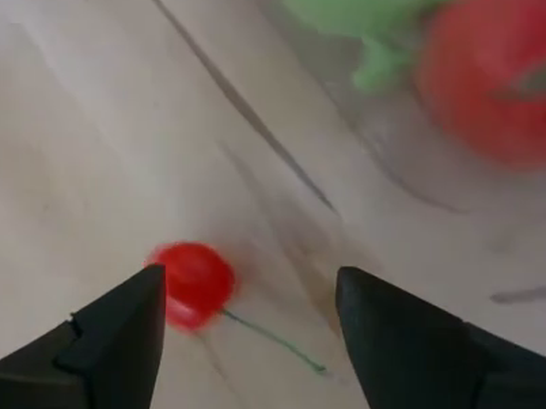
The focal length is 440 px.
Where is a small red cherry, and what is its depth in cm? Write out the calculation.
Pixel: (192, 284)
Opposite edges: (179, 242), (210, 320)
Size in pixels = √((210 − 179)² + (320 − 242)²) = 84 px
Real size ≈ 2.3 cm
Depth = focal length × real size / size in pixels = 440 × 2.3 / 84 = 12.0 cm
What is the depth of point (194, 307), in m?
0.12
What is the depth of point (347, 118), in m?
0.14
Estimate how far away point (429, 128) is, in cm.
13.1
